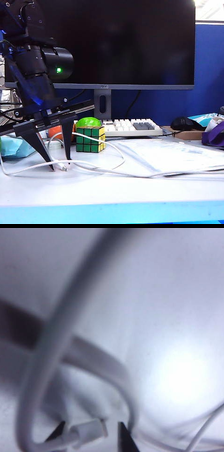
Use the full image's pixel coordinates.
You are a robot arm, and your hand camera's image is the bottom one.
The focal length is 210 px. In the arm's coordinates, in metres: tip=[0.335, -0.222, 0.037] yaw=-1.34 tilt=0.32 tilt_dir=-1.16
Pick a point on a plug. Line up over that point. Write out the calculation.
Plug: pixel (88, 431)
Where the gripper would land: (87, 408)
Offset right in the picture ≈ -0.001 m
Offset up in the picture ≈ -0.010 m
Picture right, in the arm's axes = (cos(yaw), sin(yaw)) = (cos(-1.34), sin(-1.34)) = (0.229, -0.973)
Picture up, in the arm's axes = (-sin(yaw), cos(yaw)) = (0.973, 0.229)
Move = offset right × picture right + offset up × picture up = -0.001 × (0.229, -0.973) + (-0.010) × (0.973, 0.229) = (-0.010, -0.001) m
New position = tip + move = (0.335, -0.222) + (-0.010, -0.001) = (0.325, -0.223) m
Length of the move = √((-0.010)² + (-0.001)²) = 0.010 m
Lined up before moving (within 0.02 m)? 0.010 < 0.02, so yes
